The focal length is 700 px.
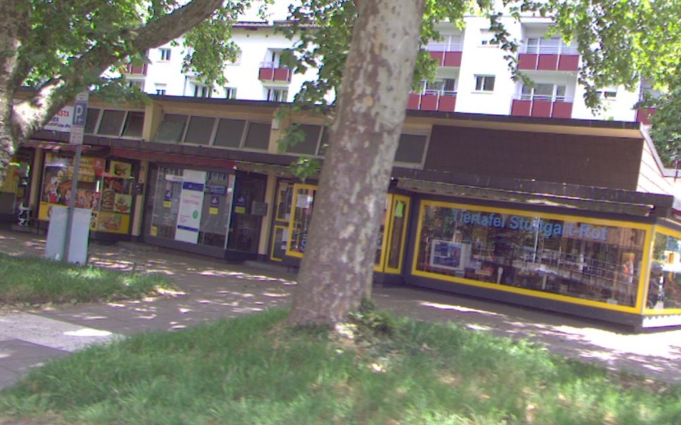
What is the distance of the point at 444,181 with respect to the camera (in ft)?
47.9

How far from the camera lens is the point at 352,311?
7002mm

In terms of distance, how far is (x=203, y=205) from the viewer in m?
18.8

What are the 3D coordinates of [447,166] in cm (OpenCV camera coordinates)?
(244, -101, 1599)

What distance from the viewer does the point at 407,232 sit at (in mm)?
15938

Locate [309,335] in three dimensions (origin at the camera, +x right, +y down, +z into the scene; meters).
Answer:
(-0.28, 1.10, 6.66)

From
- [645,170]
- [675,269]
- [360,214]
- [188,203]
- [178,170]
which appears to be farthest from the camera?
[178,170]

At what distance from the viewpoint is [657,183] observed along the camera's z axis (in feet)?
50.5

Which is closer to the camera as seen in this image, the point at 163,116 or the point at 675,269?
the point at 675,269

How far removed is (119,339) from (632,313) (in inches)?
348

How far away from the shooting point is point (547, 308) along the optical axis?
1345 cm

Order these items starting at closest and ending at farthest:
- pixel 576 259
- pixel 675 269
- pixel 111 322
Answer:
pixel 111 322 → pixel 576 259 → pixel 675 269

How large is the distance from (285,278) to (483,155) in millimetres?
5122

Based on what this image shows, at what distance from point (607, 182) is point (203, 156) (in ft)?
32.4

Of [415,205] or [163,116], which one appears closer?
[415,205]

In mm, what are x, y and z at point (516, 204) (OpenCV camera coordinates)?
(3599, -174, 14138)

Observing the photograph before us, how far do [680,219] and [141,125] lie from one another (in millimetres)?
15449

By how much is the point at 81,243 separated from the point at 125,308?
4312mm

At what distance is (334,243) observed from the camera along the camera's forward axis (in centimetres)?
703

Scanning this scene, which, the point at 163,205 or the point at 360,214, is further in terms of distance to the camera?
the point at 163,205

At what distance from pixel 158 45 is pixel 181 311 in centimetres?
501

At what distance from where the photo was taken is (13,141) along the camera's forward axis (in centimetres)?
1150

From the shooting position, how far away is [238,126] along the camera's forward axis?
19.8 m
